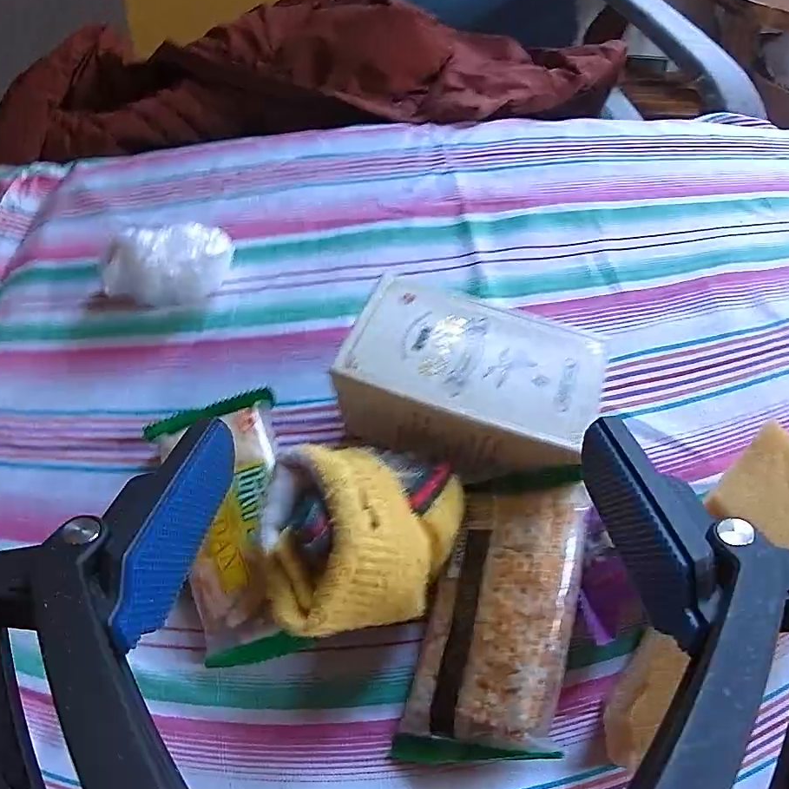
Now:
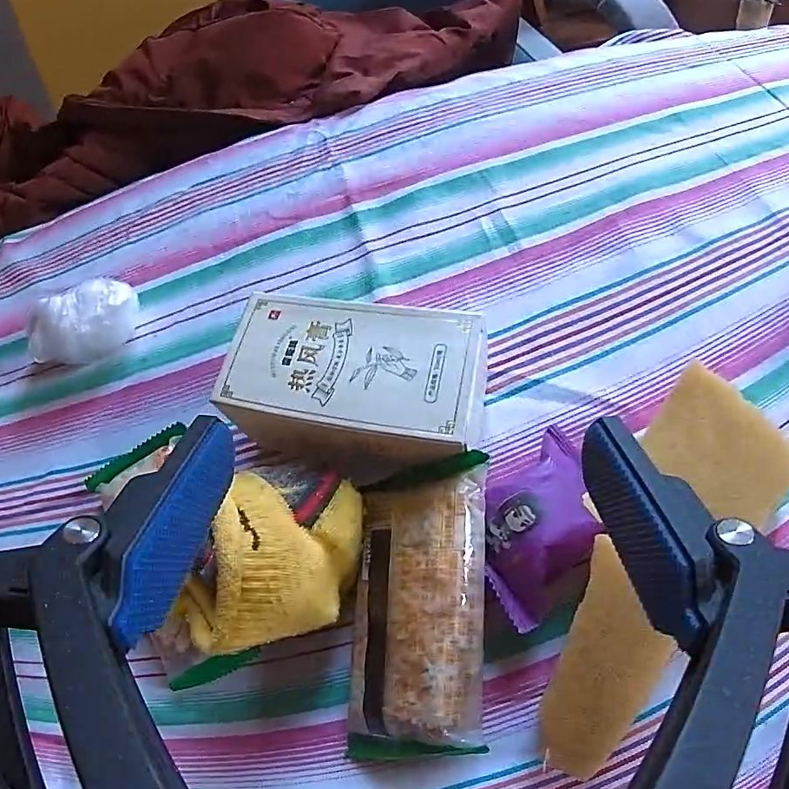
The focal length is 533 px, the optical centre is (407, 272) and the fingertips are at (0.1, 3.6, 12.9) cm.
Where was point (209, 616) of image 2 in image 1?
[303, 595]
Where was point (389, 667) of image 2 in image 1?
[470, 666]
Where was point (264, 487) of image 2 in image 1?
[379, 467]
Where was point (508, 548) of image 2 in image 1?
[601, 562]
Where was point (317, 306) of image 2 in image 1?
[454, 299]
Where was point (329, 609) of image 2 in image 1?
[419, 602]
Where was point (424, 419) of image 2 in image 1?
[553, 426]
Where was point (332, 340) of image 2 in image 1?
[467, 335]
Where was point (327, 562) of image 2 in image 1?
[430, 553]
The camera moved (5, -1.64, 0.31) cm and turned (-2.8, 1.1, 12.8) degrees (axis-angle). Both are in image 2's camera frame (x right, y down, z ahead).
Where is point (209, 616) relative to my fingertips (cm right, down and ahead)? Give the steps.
Same point in image 1: (303, 595)
Lens distortion: too large to triangulate
Depth ≈ 13.2 cm
Right of the camera ≈ -6.1 cm
Down from the camera ≈ 10.7 cm
From the fingertips = (right, down, depth) - fingertips = (-6.1, 10.7, 13.2) - (0.1, 3.6, 12.9) = (-6.2, 7.1, 0.3) cm
If I closed now, would that point be between the fingertips? no
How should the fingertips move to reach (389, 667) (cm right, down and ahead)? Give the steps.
Same point in image 1: (470, 666)
Lens distortion: too large to triangulate
Depth ≈ 13.8 cm
Right of the camera ≈ -0.6 cm
Down from the camera ≈ 12.8 cm
From the fingertips = (right, down, depth) - fingertips = (-0.6, 12.8, 13.8) - (0.1, 3.6, 12.9) = (-0.7, 9.2, 0.9) cm
If I closed now, would that point be between the fingertips? no
